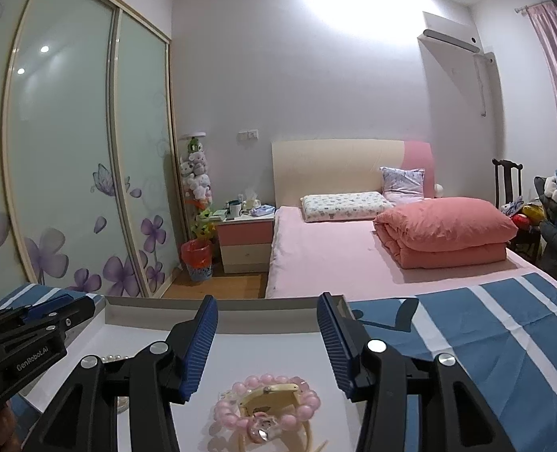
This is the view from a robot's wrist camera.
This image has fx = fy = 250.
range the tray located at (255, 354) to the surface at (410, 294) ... 0.78 metres.
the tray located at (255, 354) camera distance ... 0.23 metres.
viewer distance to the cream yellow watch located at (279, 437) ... 0.11 metres.
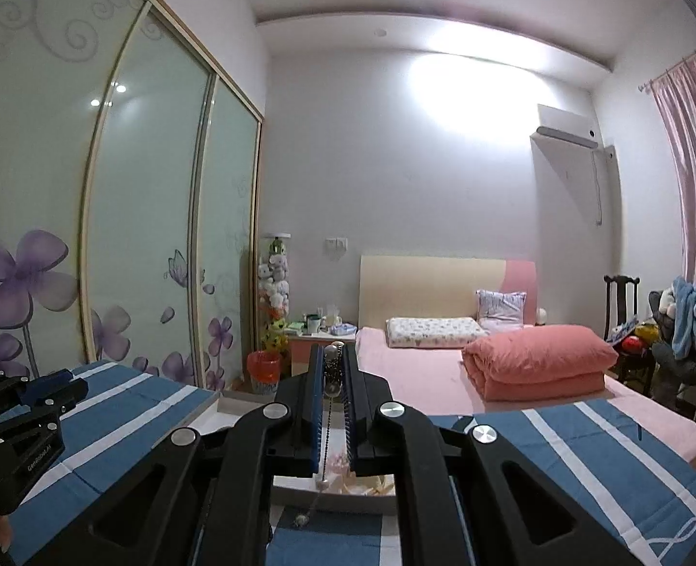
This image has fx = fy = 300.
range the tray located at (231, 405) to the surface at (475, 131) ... 2.63 metres.
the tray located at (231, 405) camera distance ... 0.44 metres.
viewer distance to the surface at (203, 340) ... 1.63 metres.
